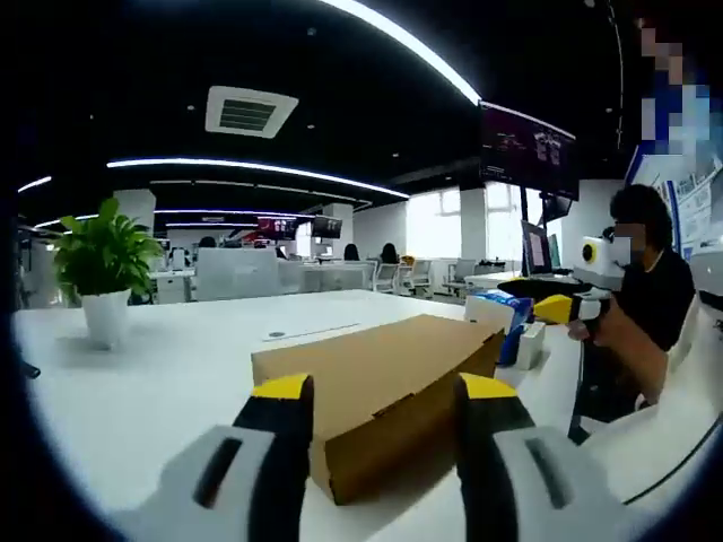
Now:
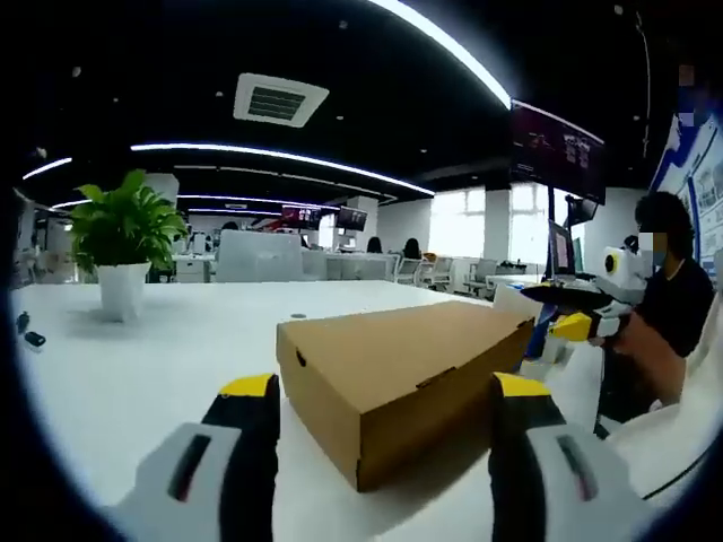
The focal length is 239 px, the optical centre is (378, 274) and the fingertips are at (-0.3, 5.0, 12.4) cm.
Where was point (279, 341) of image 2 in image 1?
[255, 370]
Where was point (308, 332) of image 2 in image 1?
[281, 361]
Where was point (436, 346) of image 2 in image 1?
[409, 362]
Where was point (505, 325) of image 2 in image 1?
[474, 340]
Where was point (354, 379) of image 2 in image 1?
[327, 405]
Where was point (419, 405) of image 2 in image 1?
[382, 426]
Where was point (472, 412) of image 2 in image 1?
[444, 419]
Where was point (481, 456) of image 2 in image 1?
[454, 461]
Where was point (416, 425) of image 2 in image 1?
[389, 439]
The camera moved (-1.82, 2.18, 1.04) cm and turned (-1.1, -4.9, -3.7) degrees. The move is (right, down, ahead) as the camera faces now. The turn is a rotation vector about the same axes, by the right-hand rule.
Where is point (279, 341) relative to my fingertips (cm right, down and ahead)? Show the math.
Same point in image 1: (255, 370)
Lens distortion: too large to triangulate
Depth: about 22.2 cm
Right of the camera: about -10.1 cm
Down from the camera: about 6.9 cm
Offset = (right, down, depth) - fingertips = (-10.1, 6.9, 22.2) - (-0.3, 5.0, 12.4) = (-9.8, 1.9, 9.8) cm
Between the fingers? no
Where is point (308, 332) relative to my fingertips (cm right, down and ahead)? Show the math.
Same point in image 1: (281, 361)
Lens distortion: too large to triangulate
Depth: about 21.1 cm
Right of the camera: about -6.5 cm
Down from the camera: about 5.4 cm
Offset = (right, down, depth) - fingertips = (-6.5, 5.4, 21.1) - (-0.3, 5.0, 12.4) = (-6.2, 0.4, 8.7) cm
Between the fingers? no
